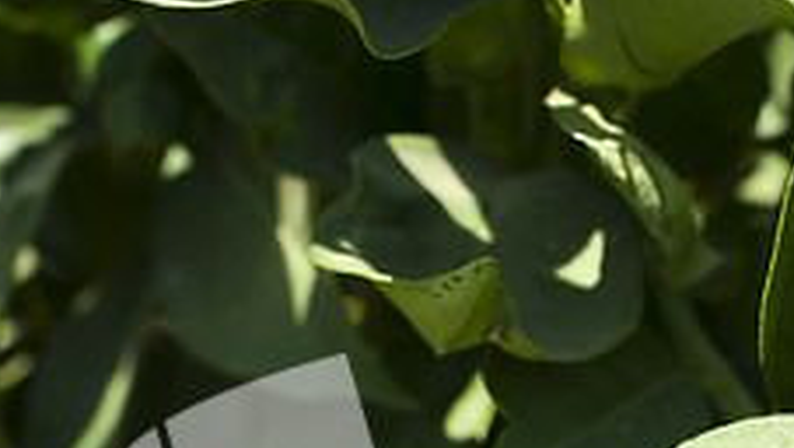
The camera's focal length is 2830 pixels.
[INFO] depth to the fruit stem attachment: 0.425 m.
